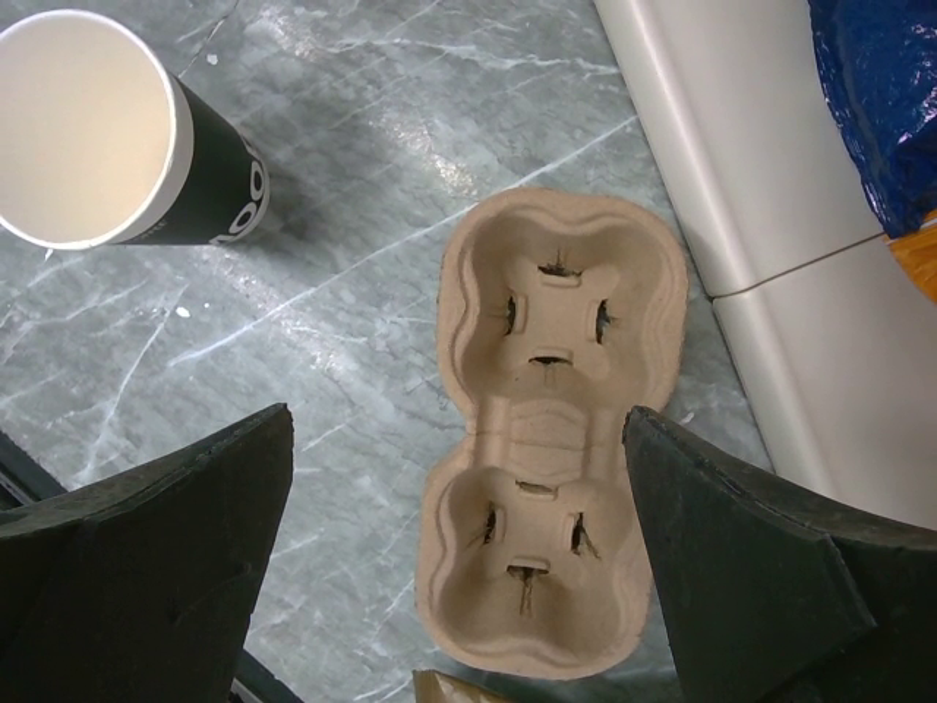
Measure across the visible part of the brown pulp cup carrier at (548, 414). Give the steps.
True span ≈ 21.3 cm
Endpoints: (518, 673), (575, 195)
Span in the image = sqrt((575 - 518)^2 + (673 - 195)^2) = 481 px
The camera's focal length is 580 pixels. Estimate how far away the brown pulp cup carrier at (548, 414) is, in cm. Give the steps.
Depth = focal length * true span / span in the image = 580 * 21.3 / 481 = 25.7 cm
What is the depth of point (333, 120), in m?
0.315
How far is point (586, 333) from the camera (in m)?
0.284
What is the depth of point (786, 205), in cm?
27.2
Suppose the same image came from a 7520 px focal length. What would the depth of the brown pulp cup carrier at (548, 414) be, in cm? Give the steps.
Depth = focal length * true span / span in the image = 7520 * 21.3 / 481 = 333.0 cm
